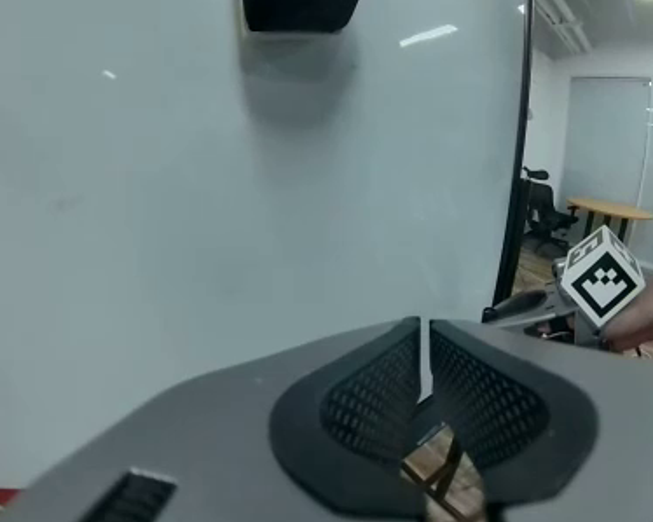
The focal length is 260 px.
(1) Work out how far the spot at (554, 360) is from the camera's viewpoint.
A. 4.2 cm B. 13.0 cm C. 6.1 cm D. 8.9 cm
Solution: C
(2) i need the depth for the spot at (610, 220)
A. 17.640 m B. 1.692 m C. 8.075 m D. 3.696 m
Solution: B
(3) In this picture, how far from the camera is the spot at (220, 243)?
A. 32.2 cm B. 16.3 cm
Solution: B
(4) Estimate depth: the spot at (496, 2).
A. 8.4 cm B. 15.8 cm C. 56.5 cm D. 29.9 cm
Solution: B
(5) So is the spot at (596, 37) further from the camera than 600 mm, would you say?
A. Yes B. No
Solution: A
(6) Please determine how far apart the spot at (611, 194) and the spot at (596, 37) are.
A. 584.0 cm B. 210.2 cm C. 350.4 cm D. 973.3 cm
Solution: B
